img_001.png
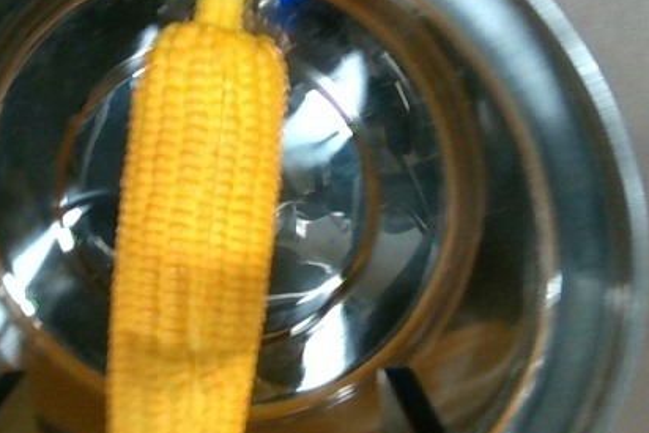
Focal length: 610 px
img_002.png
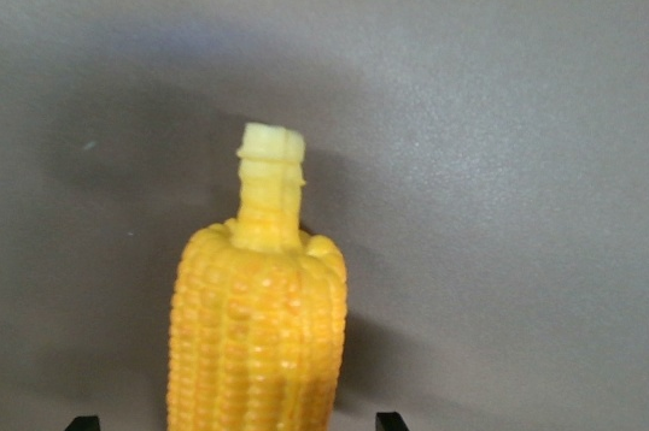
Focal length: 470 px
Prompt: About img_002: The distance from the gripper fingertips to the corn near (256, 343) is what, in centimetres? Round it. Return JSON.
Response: {"answer_cm": 6}

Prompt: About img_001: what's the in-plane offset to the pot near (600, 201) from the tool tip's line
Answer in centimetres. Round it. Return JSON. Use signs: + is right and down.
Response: {"right_cm": 11, "down_cm": -5}

